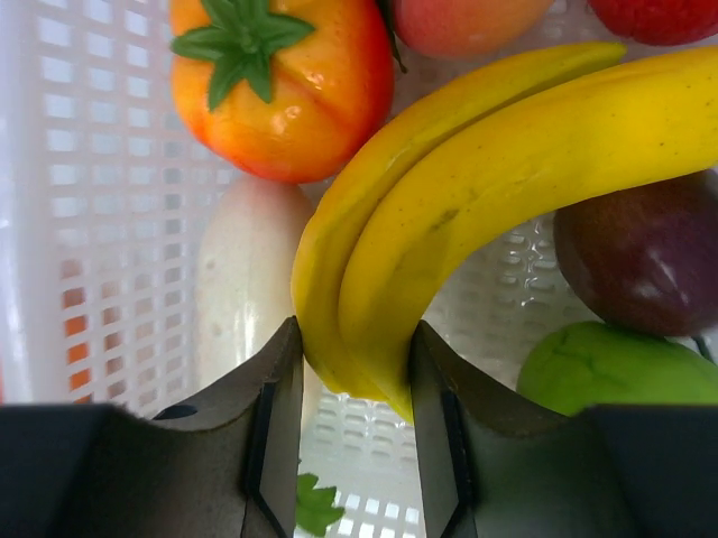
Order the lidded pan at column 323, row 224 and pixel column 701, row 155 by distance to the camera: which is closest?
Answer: Lidded pan not visible
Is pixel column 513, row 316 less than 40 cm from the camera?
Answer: Yes
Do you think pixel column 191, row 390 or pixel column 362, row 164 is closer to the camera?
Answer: Pixel column 362, row 164
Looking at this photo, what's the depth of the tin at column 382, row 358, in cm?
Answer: Not in frame
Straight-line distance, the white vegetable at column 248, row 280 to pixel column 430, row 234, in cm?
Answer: Around 9.1 cm
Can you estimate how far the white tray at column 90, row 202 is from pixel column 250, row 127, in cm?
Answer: Around 6.7 cm
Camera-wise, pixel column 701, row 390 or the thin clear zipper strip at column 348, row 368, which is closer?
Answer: No thin clear zipper strip in view
